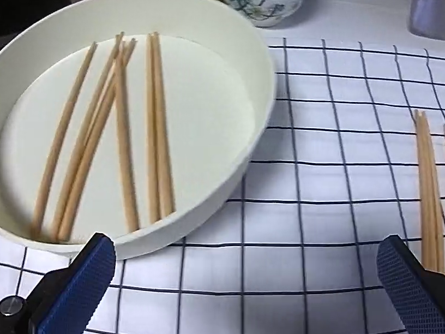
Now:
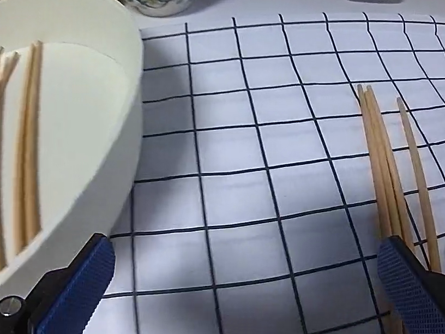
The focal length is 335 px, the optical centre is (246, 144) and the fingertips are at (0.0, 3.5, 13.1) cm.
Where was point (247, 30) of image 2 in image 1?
[333, 52]
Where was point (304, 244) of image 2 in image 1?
[367, 225]
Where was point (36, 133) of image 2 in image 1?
[164, 114]
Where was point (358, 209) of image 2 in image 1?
[407, 204]
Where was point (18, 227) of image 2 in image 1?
[152, 190]
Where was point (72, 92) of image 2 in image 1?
[194, 83]
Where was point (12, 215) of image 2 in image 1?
[146, 180]
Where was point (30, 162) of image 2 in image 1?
[160, 139]
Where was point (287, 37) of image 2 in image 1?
[364, 62]
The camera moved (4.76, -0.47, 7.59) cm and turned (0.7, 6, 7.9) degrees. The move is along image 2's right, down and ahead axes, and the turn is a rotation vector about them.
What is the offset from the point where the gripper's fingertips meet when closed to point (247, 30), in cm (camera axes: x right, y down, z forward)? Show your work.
Match in image 1: (333, 52)
Lens distortion: too large to triangulate
Depth by eye ≈ 31.2 cm
Right of the camera ≈ 0.1 cm
Down from the camera ≈ -11.0 cm
Offset = (right, down, depth) - fingertips = (0.1, -11.0, 31.2) - (0.0, 3.5, 13.1) = (0.1, -14.5, 18.1) cm
Between the fingers? no
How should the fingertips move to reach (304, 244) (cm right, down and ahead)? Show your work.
Match in image 1: (367, 225)
Lens distortion: too large to triangulate
Depth by eye ≈ 20.2 cm
Right of the camera ≈ 3.6 cm
Down from the camera ≈ 6.3 cm
Offset = (right, down, depth) - fingertips = (3.6, 6.3, 20.2) - (0.0, 3.5, 13.1) = (3.6, 2.8, 7.1) cm
Between the fingers? no
